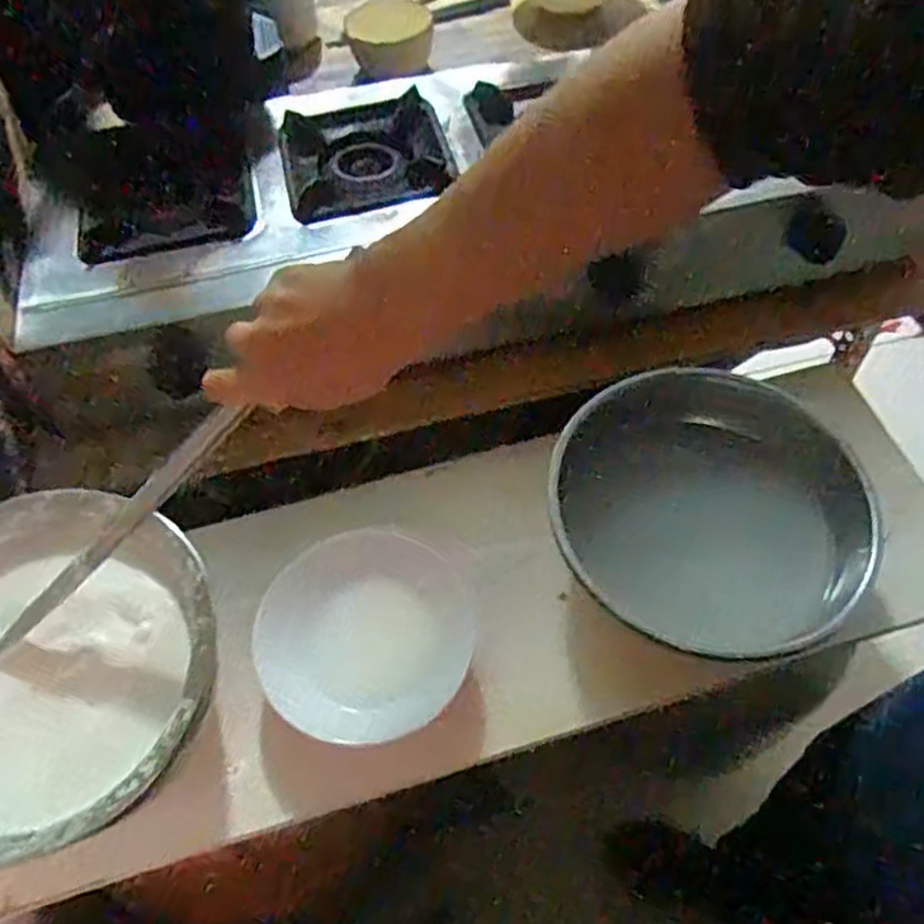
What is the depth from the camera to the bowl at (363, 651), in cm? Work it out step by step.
Edge pixels: (250, 636), (477, 636)
Real size parallel to the image plane ≈ 19.6 cm
Size in the image = 477 − 250 = 227 px
Focal length ≈ 790 px
Distance from the camera = focal length × real size / size in the image = 790 × 19.6 / 227 = 68.2 cm
